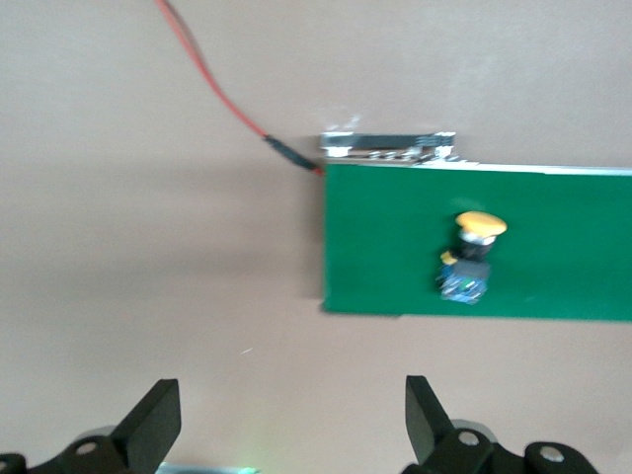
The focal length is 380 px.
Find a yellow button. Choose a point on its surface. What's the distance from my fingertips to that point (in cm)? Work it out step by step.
Where the fingertips would meet: at (295, 385), depth ≈ 16.4 cm
Yellow button: at (484, 224), depth ≈ 33.9 cm
Forward = object depth − fingertip depth = 33.9 − 16.4 = 17.5 cm
Right of the fingertips ≈ 15.7 cm
Down from the fingertips ≈ -7.7 cm
Straight-line distance = √(forward² + right² + down²) = √(17.5² + 15.7² + (-7.7)²) = 24.7 cm
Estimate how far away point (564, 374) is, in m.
0.482
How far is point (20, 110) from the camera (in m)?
0.402
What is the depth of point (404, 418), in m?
0.518
